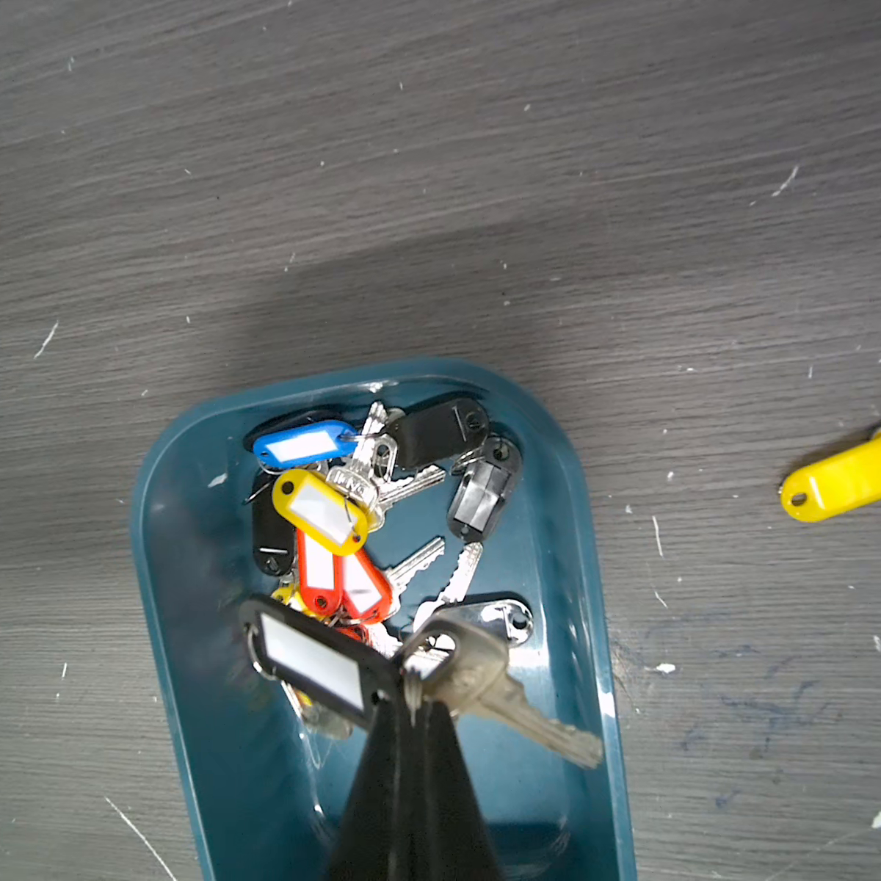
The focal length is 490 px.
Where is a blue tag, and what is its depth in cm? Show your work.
Position in the image: (318, 442)
Endpoints: (256, 455), (355, 434)
Size in the image = √((355 − 256)² + (455 − 434)²) = 101 px
Physical size ≈ 4.4 cm
Distance from the camera = focal length × physical size / size in the image = 490 × 4.4 / 101 = 21.3 cm
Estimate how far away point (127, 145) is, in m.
0.240
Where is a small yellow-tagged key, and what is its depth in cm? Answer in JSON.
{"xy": [871, 472], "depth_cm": 18.3}
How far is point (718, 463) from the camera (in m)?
0.202
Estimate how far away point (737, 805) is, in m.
0.219
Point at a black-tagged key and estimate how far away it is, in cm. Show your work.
Position in the image: (435, 432)
Endpoints: (398, 446), (487, 414)
Size in the image = √((487 − 398)² + (446 − 414)²) = 95 px
Physical size ≈ 3.8 cm
Distance from the camera = focal length × physical size / size in the image = 490 × 3.8 / 95 = 19.6 cm
